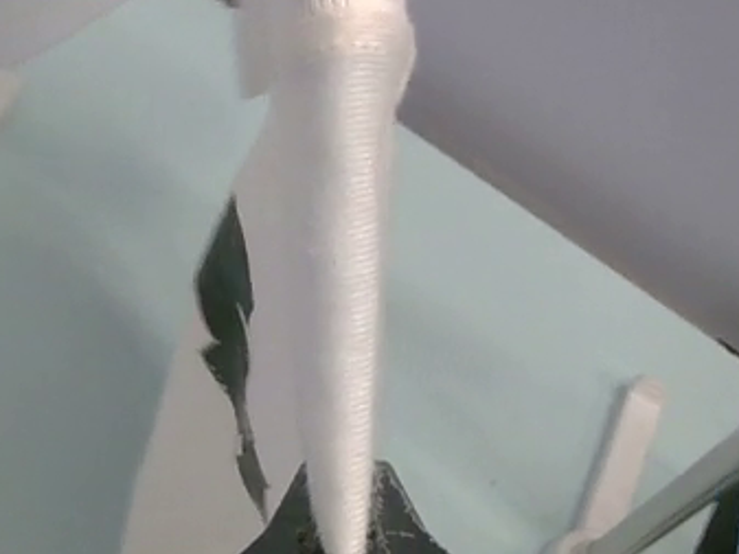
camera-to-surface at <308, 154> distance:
10 centimeters
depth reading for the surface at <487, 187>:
84 centimeters
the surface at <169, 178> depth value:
74 centimeters
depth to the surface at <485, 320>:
74 centimeters
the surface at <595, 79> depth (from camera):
78 centimeters
